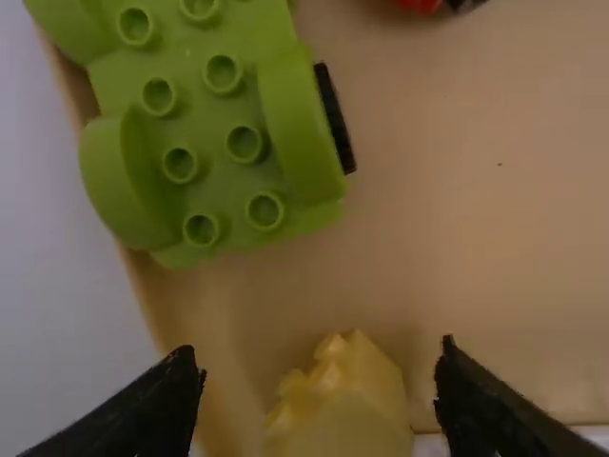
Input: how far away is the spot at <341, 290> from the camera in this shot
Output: 11.1 centimetres
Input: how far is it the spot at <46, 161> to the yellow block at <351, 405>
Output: 12.0 centimetres
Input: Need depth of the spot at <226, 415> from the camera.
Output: 12.4 centimetres
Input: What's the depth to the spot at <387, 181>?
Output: 10.4 centimetres
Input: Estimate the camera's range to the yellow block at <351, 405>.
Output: 9.1 centimetres
